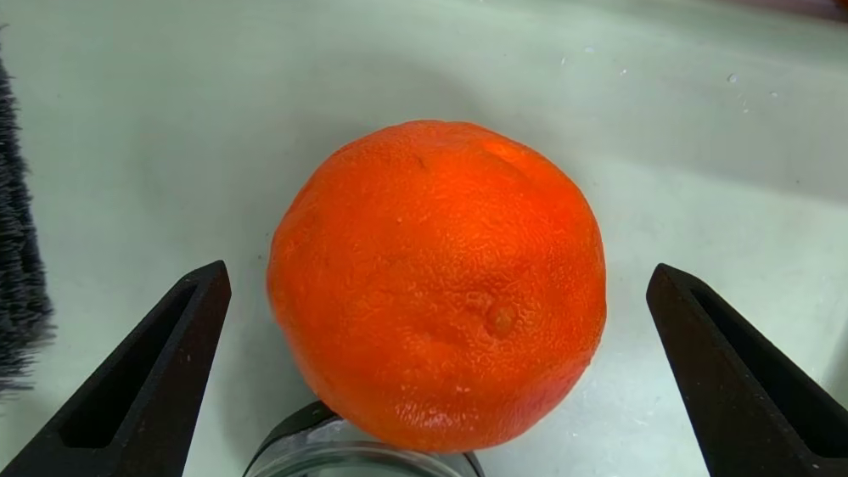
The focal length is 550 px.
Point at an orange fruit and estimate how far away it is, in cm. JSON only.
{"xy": [439, 283], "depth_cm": 9.5}
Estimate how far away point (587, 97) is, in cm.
15.1
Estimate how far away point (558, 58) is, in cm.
14.9
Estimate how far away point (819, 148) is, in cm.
15.2
